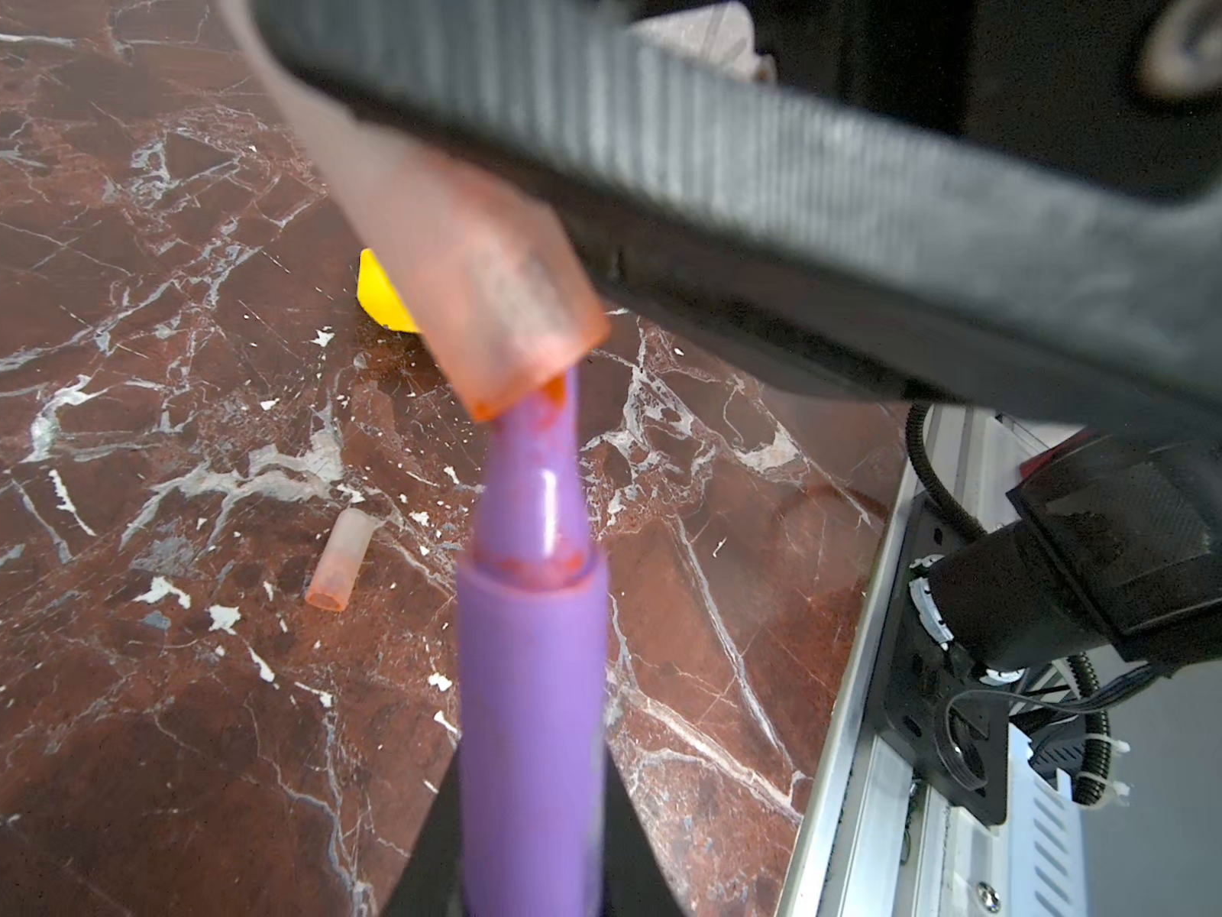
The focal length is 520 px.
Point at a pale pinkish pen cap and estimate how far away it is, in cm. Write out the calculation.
Location: (337, 568)
Edges: (322, 607), (362, 512)
Size in pixels = √((362 - 322)² + (607 - 512)²) = 103 px
Real size ≈ 3.9 cm
Depth = focal length · real size / size in pixels = 520 · 3.9 / 103 = 19.7 cm
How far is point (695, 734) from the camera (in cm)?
22.3
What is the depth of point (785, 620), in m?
0.274
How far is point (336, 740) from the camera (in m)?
0.178
